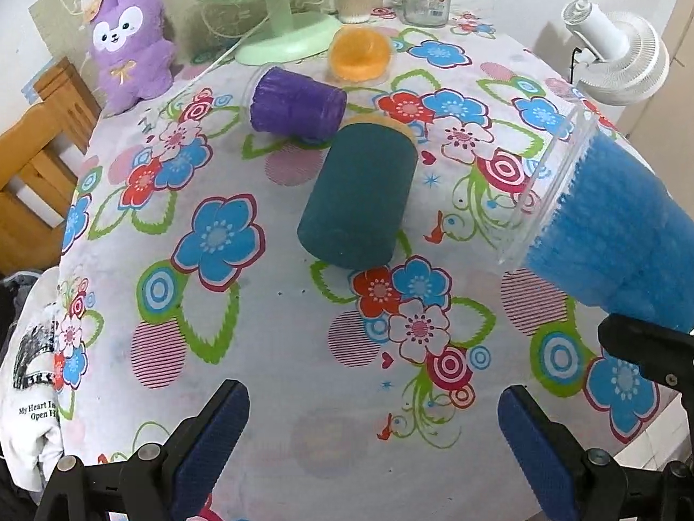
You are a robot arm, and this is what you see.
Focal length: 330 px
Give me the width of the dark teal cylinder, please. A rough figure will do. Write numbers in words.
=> Six centimetres
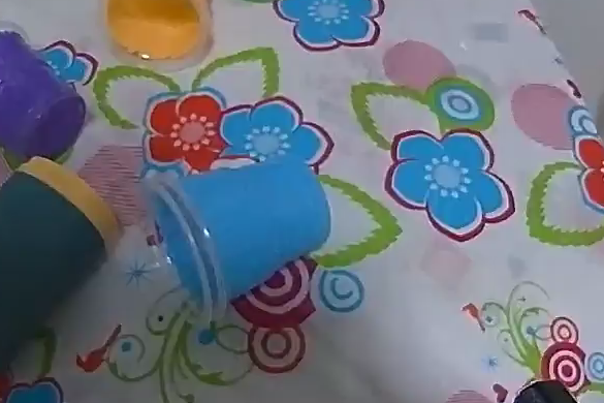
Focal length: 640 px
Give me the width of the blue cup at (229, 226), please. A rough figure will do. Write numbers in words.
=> Six centimetres
